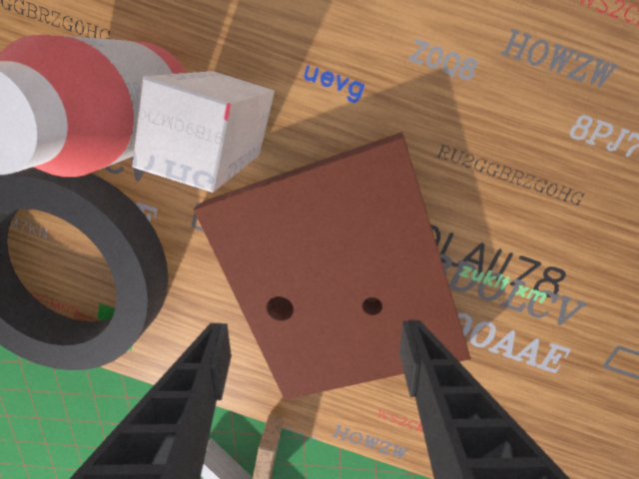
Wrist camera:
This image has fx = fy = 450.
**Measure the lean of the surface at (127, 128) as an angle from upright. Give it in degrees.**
0

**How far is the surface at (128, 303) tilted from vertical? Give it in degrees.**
90

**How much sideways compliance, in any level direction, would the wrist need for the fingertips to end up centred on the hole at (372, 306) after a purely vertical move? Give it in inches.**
1.1

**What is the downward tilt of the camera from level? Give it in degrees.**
67

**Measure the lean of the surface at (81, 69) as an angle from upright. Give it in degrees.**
27

